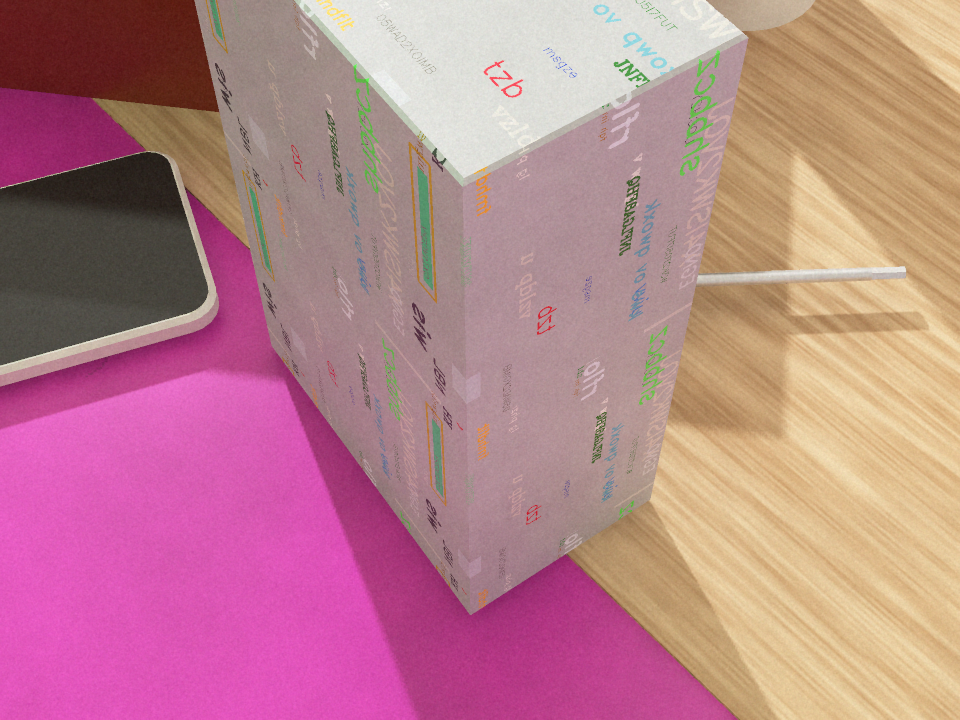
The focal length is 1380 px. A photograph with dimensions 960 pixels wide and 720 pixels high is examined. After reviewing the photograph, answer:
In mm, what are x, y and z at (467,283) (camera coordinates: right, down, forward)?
(-2, -13, 231)

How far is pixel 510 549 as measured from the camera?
328mm

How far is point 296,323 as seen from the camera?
1.147 feet

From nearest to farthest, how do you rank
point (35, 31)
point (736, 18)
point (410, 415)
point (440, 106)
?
point (440, 106), point (410, 415), point (35, 31), point (736, 18)

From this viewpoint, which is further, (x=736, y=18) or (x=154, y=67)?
(x=736, y=18)

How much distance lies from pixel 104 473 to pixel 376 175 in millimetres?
164

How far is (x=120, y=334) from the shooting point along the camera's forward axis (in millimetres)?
383

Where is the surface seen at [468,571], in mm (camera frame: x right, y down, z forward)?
(-3, 50, 324)

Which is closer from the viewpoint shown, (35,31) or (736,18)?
(35,31)

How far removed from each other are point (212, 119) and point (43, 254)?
74 mm

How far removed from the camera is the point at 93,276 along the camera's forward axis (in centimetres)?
39.4

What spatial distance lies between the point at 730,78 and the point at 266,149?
107 millimetres

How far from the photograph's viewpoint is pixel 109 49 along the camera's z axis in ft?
1.396

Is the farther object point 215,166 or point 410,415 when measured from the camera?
point 215,166

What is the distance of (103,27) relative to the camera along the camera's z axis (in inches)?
16.46

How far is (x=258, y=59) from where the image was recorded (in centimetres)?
26.7

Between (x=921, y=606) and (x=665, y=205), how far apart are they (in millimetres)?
151

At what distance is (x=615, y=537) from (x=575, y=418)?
7.0cm

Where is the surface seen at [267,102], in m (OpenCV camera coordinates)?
(-0.043, -0.052, 0.276)

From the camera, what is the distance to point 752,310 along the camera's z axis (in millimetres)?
397

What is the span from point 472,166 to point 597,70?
2.9 centimetres

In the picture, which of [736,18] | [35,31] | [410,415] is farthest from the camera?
[736,18]

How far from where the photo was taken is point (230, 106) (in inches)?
11.88
